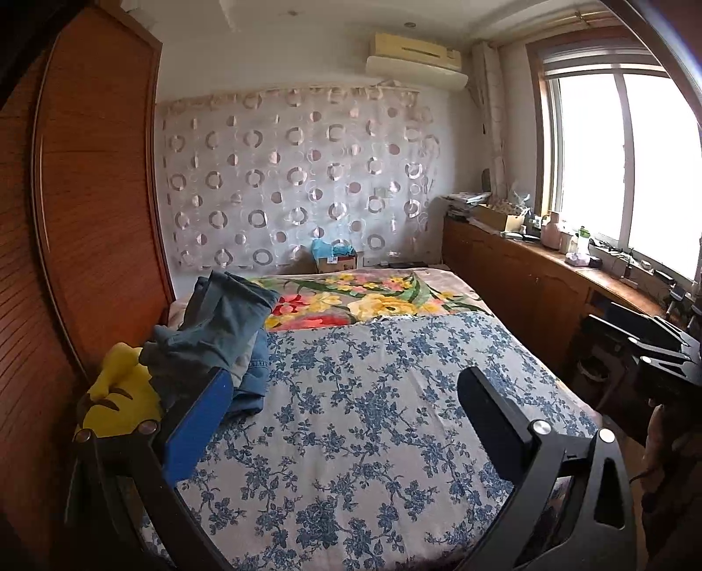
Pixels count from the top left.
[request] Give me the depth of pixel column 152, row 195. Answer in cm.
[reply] 96.1
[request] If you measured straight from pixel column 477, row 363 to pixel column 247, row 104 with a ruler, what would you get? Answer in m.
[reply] 2.231
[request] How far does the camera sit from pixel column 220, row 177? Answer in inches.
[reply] 72.5
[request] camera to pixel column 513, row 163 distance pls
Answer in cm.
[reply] 171.7
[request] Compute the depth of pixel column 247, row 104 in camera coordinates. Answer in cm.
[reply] 163.3
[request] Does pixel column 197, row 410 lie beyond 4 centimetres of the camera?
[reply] yes
